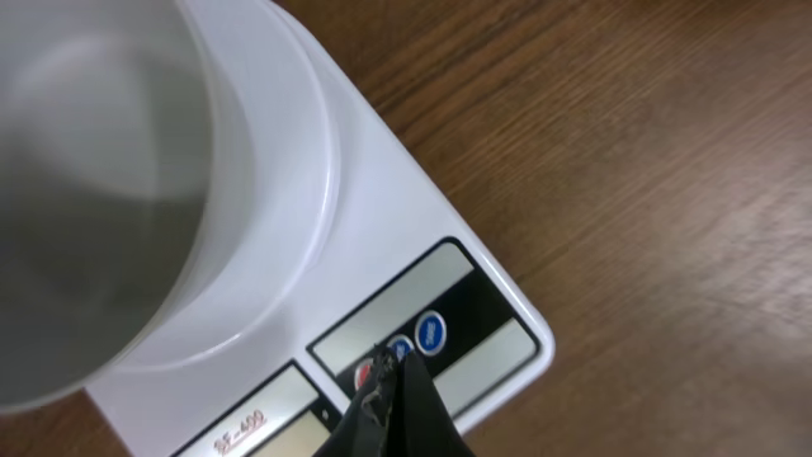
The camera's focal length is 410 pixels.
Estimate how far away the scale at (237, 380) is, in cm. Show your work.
Actual span ≈ 15.1 cm
Edge pixels: (98, 404), (407, 152)
Span in pixels = √((407 − 98)² + (404 − 152)²) = 399 px
Distance = focal length × actual span / span in pixels = 410 × 15.1 / 399 = 15.5 cm
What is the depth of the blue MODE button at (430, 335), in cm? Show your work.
Actual span ≈ 1.6 cm
Edge pixels: (430, 311), (430, 356)
Span in pixels = 356 − 311 = 45 px
Distance = focal length × actual span / span in pixels = 410 × 1.6 / 45 = 14.6 cm
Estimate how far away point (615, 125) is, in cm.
16.4
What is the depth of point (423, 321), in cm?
14.9
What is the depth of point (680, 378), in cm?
16.0
